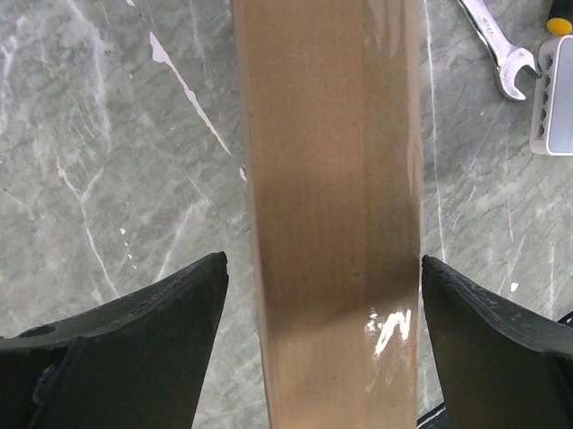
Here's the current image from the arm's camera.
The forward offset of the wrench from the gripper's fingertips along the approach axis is 24.3 centimeters.
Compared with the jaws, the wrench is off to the right.
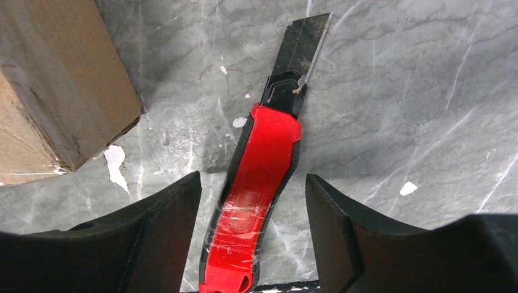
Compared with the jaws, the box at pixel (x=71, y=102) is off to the left.
